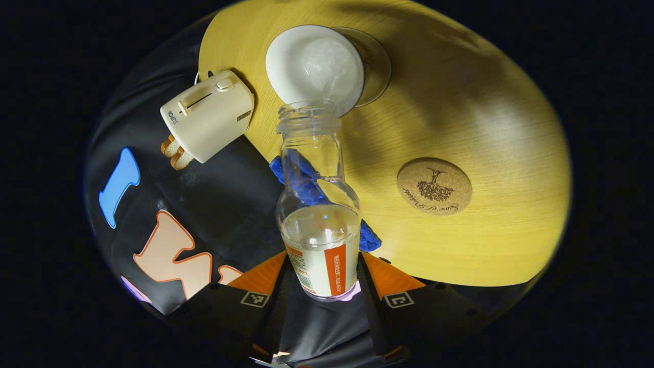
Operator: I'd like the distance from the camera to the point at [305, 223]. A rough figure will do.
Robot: 9 cm.
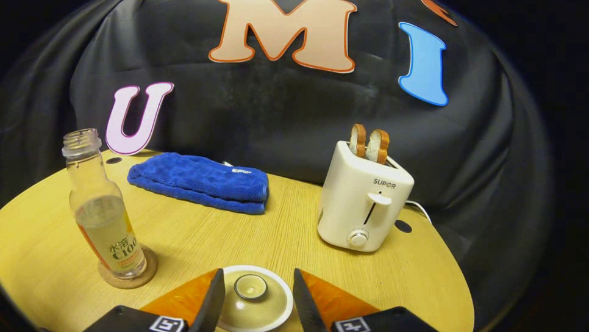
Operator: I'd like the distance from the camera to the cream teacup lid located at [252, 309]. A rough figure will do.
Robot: 11 cm.
